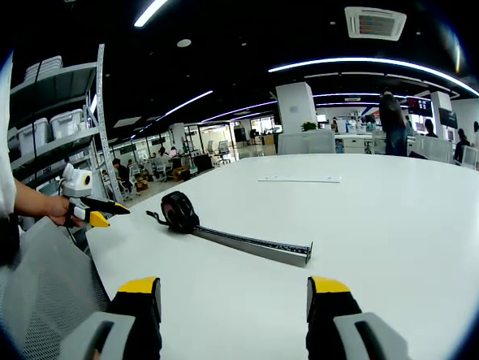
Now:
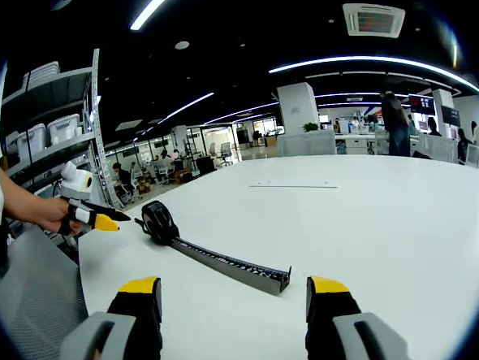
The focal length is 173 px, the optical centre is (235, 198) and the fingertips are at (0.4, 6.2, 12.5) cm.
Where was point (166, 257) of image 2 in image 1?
[187, 244]
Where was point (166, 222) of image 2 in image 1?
[189, 211]
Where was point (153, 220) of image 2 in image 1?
[176, 209]
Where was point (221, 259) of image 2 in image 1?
[247, 241]
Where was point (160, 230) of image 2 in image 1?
[181, 219]
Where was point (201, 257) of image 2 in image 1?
[227, 241]
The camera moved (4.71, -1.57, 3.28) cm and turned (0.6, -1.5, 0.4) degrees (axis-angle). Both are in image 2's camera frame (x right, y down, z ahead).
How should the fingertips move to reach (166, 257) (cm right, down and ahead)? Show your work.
Match in image 1: (187, 244)
Lens distortion: too large to triangulate
Depth ~ 28.2 cm
Right of the camera ~ -12.6 cm
Down from the camera ~ 10.6 cm
From the fingertips = (right, down, depth) - fingertips = (-12.6, 10.6, 28.2) - (0.4, 6.2, 12.5) = (-13.0, 4.4, 15.7) cm
Between the fingers? no
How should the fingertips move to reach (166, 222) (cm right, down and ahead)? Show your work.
Match in image 1: (189, 211)
Lens distortion: too large to triangulate
Depth ~ 31.9 cm
Right of the camera ~ -13.5 cm
Down from the camera ~ 4.6 cm
From the fingertips = (right, down, depth) - fingertips = (-13.5, 4.6, 31.9) - (0.4, 6.2, 12.5) = (-13.9, -1.6, 19.4) cm
Between the fingers? no
